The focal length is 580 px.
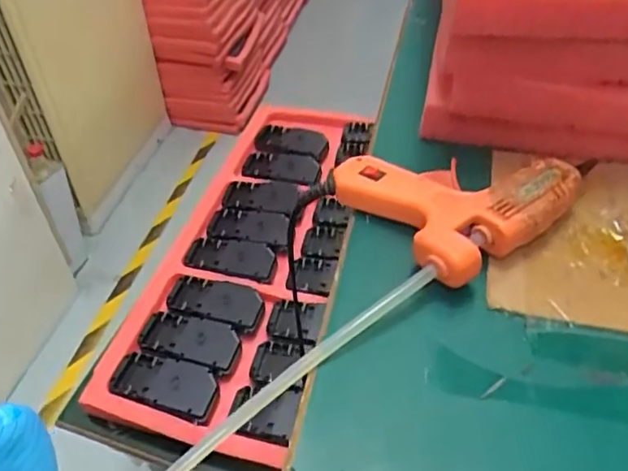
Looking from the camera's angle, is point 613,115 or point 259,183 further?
point 259,183

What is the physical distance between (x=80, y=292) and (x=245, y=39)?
107.7 cm

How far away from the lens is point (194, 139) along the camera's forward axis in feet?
5.987

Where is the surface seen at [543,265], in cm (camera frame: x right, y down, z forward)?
(12.7, 1.7, 32.9)

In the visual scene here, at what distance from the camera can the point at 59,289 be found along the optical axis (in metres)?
1.209

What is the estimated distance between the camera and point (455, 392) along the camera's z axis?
278mm

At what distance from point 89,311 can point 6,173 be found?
43.7cm

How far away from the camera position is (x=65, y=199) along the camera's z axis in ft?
4.168

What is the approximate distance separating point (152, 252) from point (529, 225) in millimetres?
1157

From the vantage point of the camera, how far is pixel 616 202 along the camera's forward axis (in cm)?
36.0

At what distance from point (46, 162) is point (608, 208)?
1178 millimetres

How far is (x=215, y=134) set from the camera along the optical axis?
183.1 cm

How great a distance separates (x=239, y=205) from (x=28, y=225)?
0.565 m

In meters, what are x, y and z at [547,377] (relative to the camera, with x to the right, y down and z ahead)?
(0.110, 0.067, 0.282)

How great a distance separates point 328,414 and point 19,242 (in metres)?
1.053

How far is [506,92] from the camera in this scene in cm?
37.3

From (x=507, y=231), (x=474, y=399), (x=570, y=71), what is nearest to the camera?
(x=474, y=399)

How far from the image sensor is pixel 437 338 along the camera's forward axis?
0.294 metres

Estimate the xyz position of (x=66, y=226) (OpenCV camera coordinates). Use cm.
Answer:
(-57.7, -2.0, 131.4)

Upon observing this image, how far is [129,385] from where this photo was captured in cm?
59.6

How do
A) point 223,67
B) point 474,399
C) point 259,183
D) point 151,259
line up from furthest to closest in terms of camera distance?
point 223,67 > point 151,259 > point 259,183 > point 474,399

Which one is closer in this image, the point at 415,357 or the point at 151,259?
the point at 415,357

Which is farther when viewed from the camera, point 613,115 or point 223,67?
point 223,67
